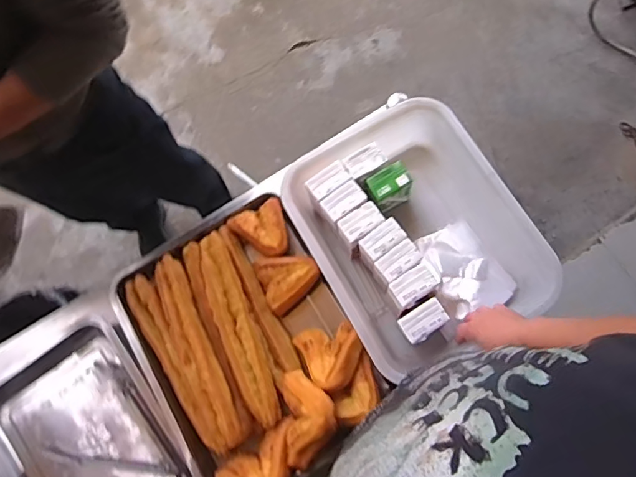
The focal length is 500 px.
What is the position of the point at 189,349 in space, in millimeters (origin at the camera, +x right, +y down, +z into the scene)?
(-194, 169, 800)

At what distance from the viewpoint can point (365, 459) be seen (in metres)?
0.352

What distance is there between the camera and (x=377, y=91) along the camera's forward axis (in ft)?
5.968

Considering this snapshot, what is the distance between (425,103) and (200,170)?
0.674 m

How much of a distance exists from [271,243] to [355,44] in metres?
1.268

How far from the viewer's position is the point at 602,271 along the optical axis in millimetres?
1341

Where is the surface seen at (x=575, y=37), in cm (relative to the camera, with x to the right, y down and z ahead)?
(95.9, -74.8, 171.8)

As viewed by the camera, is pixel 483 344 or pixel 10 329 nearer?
pixel 483 344

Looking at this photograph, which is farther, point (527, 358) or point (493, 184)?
point (493, 184)

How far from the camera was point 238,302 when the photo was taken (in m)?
0.820

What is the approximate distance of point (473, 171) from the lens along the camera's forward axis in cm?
78.5

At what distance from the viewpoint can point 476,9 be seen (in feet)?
6.036

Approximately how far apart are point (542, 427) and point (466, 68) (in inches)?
66.50

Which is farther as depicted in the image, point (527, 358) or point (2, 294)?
point (2, 294)

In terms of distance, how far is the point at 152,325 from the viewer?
84.8 centimetres

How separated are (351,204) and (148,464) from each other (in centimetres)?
51.8

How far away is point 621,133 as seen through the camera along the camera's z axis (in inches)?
62.73

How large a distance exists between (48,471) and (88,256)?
103.0 cm

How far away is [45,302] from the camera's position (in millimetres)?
1453

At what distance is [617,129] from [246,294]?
1457 millimetres

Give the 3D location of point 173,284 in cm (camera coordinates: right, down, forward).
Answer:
(-23.1, 7.4, 84.6)

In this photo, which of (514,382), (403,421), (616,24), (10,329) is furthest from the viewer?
(616,24)

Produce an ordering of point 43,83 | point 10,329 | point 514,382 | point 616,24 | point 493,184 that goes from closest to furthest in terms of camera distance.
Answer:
point 514,382 → point 43,83 → point 493,184 → point 10,329 → point 616,24
